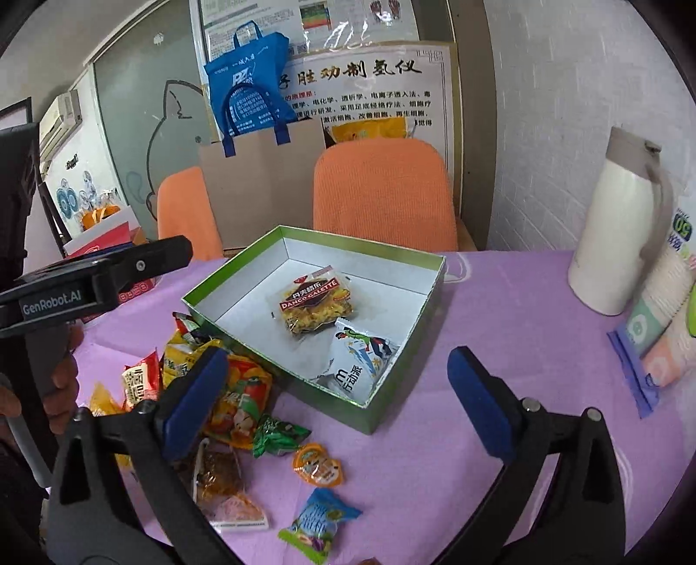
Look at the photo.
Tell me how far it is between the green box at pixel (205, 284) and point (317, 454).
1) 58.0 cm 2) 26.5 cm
2) 26.5 cm
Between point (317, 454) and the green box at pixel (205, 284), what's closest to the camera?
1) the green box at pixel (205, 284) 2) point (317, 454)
2) point (317, 454)
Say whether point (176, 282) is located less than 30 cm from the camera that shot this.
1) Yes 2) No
2) No
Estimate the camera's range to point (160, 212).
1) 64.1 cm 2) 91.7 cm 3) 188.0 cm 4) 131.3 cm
2) 91.7 cm
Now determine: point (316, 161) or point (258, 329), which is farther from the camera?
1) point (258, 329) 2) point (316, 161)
2) point (316, 161)
